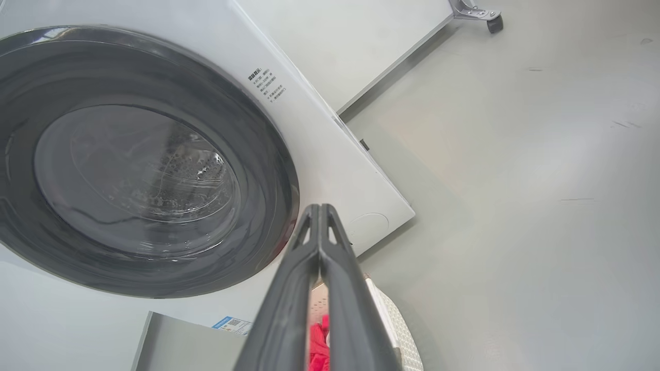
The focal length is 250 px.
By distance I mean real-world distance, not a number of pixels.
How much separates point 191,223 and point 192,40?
32.3 centimetres

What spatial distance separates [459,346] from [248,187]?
44.2 cm

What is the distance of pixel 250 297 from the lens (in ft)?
2.00

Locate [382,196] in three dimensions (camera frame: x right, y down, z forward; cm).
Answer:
(10.5, -1.8, 51.6)

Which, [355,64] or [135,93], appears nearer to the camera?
[135,93]

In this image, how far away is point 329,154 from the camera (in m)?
0.44

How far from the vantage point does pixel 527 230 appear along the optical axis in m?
0.44

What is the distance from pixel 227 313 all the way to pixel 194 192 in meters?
0.34

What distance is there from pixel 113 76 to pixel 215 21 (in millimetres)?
140

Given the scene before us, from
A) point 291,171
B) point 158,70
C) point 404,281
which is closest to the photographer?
point 158,70

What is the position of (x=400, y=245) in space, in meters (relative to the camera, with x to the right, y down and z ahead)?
(0.165, 0.094, 0.595)

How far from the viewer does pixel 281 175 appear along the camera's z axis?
0.41m

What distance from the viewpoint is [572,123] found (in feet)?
1.55

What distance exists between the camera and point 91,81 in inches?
11.52

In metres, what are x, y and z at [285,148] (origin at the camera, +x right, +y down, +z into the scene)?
(-0.068, -0.085, 0.384)

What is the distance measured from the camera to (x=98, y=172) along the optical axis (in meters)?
0.40

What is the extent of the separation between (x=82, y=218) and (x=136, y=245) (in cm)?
9.7

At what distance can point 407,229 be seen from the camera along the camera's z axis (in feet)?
1.99

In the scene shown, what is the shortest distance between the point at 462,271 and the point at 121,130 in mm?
617

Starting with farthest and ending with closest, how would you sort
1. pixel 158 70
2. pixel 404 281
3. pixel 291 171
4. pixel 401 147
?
1. pixel 401 147
2. pixel 404 281
3. pixel 291 171
4. pixel 158 70

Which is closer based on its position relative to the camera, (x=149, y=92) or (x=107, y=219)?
(x=149, y=92)

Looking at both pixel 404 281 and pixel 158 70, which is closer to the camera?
pixel 158 70

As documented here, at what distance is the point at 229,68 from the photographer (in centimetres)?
33.1
